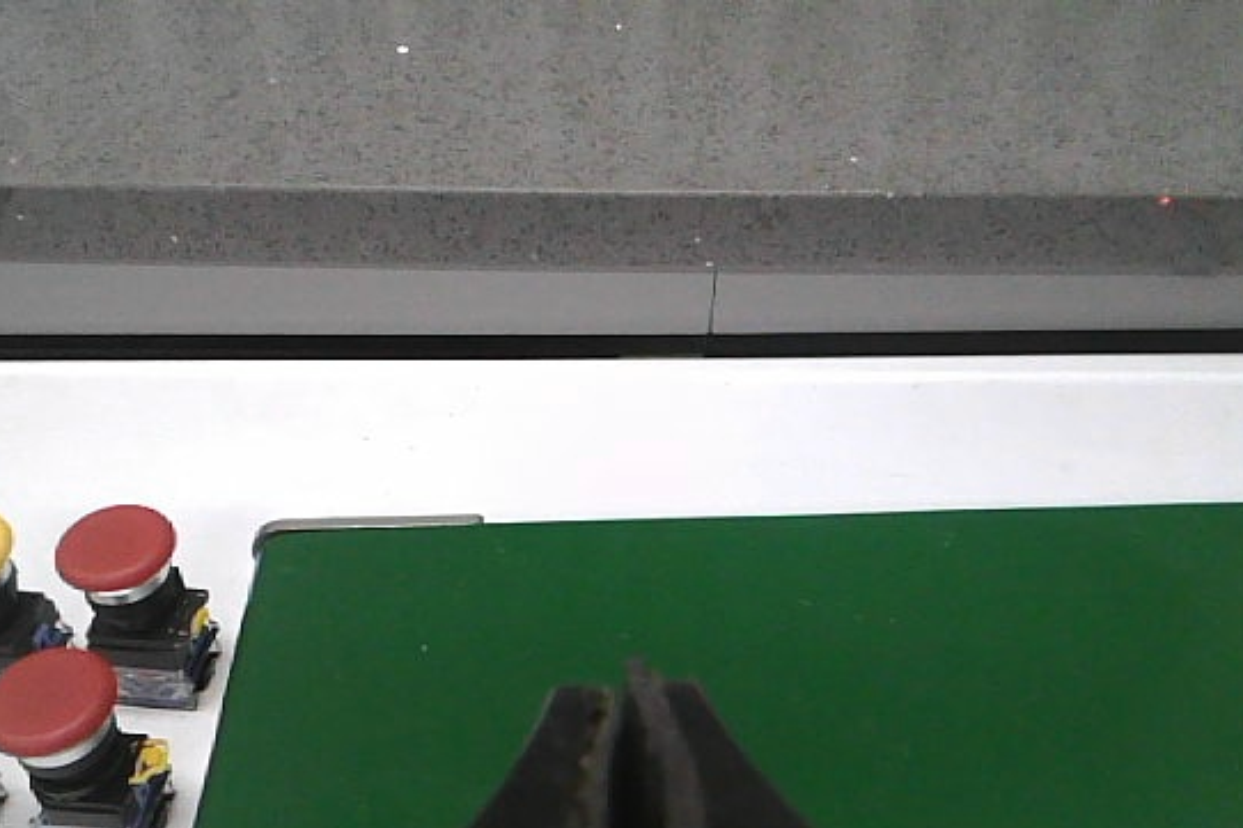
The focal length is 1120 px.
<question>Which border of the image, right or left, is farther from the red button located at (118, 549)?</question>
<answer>right</answer>
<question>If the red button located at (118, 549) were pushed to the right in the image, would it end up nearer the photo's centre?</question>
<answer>yes</answer>
